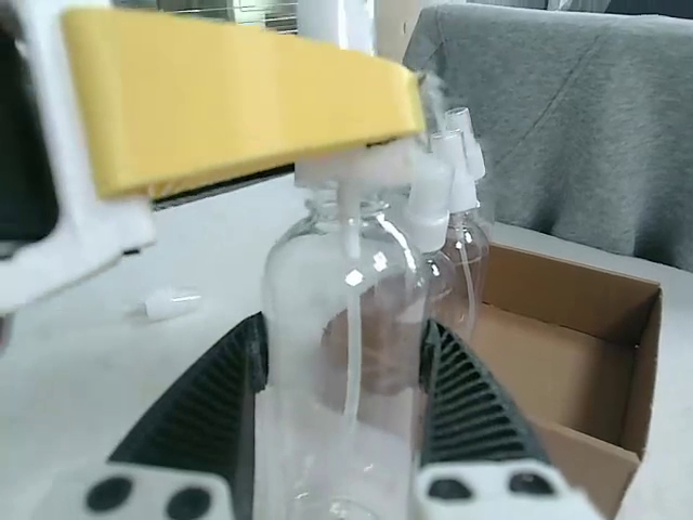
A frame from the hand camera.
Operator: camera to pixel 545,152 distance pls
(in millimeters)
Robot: About 464 millimeters
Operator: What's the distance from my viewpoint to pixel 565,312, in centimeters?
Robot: About 35.9 centimeters
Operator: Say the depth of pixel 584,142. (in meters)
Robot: About 0.439 meters
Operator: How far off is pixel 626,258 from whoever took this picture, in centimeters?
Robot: About 46.2 centimeters
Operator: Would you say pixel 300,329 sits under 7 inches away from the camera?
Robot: Yes
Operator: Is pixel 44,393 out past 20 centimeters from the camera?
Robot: Yes
